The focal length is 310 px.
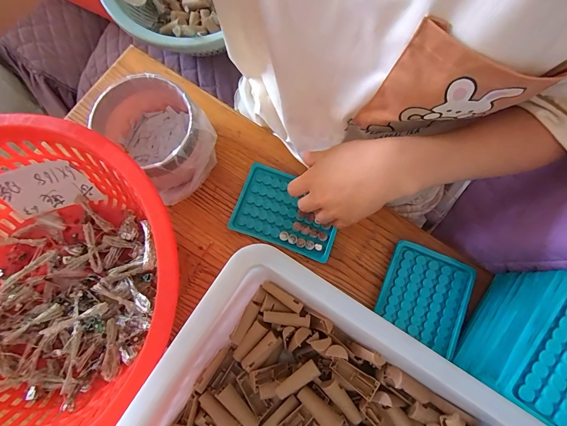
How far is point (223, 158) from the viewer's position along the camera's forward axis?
0.421m

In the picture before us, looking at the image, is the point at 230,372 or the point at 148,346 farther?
the point at 230,372

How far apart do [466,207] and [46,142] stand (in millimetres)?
531

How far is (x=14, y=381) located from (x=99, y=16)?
64.7 cm

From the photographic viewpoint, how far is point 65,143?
0.319 meters

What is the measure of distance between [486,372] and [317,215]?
0.706 ft

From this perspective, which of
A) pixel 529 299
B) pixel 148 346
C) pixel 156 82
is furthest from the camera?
pixel 156 82

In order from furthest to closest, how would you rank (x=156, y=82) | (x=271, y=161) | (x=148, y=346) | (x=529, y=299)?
1. (x=271, y=161)
2. (x=156, y=82)
3. (x=529, y=299)
4. (x=148, y=346)

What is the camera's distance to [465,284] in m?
0.372

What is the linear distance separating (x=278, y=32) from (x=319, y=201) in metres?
0.152

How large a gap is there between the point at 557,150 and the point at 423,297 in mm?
197

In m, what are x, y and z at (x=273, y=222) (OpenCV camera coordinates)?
(-0.013, 0.013, 0.402)

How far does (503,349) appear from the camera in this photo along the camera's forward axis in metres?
0.290

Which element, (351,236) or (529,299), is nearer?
(529,299)

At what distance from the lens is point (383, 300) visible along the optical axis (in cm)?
37.2

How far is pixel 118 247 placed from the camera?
14.96 inches

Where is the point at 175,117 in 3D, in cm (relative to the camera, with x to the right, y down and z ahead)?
(-14.2, -12.5, 40.9)

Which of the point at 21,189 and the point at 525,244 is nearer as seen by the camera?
the point at 525,244

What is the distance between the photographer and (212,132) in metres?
0.382

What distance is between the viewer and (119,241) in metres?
0.379

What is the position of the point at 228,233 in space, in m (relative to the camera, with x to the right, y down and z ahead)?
(-0.071, 0.027, 0.406)

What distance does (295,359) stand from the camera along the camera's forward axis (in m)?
0.355

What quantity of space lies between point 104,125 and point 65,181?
0.272 feet
